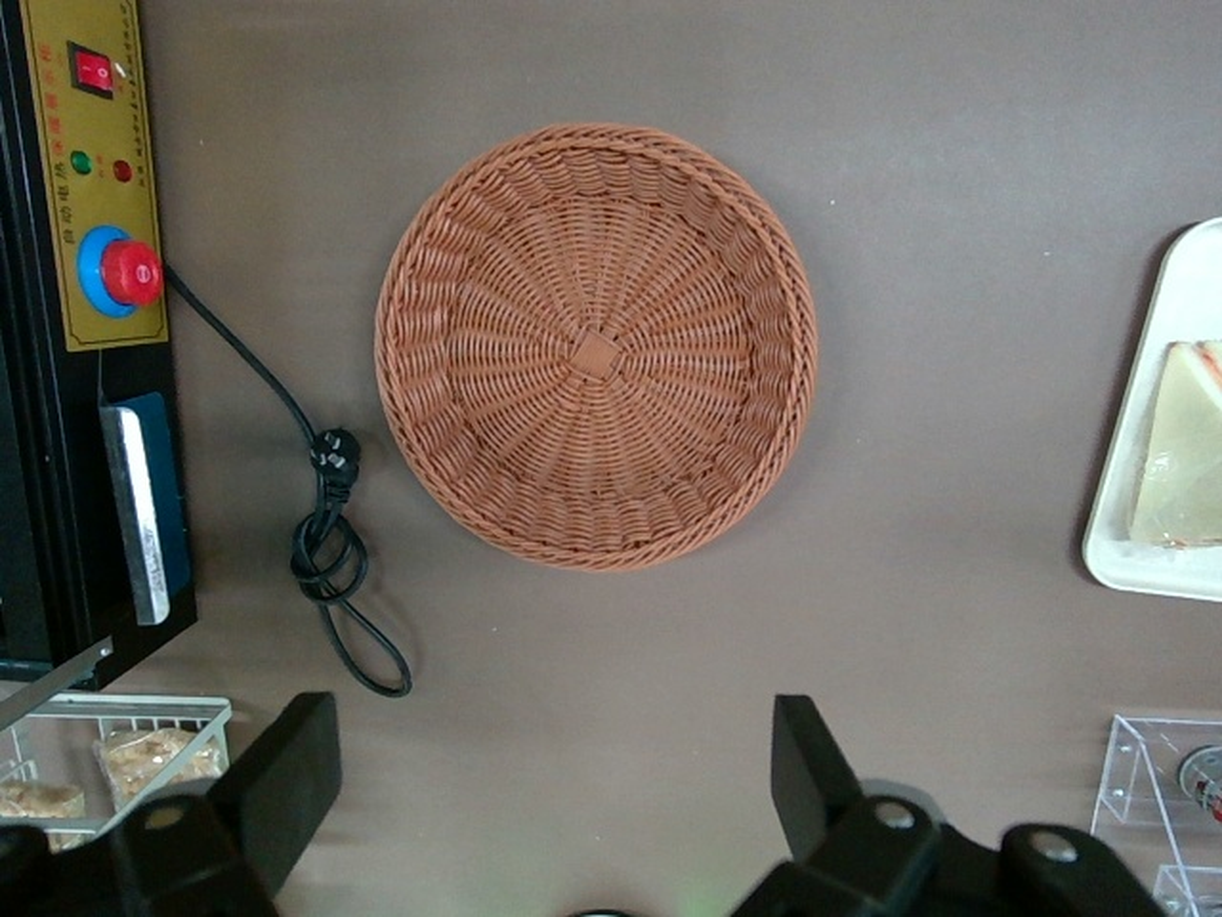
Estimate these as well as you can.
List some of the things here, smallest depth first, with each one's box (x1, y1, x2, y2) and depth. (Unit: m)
white tray: [1083, 218, 1222, 600], 0.499 m
round wicker basket: [376, 124, 817, 569], 0.524 m
wrapped sandwich: [1130, 340, 1222, 548], 0.530 m
clear acrylic container: [1090, 714, 1222, 917], 0.601 m

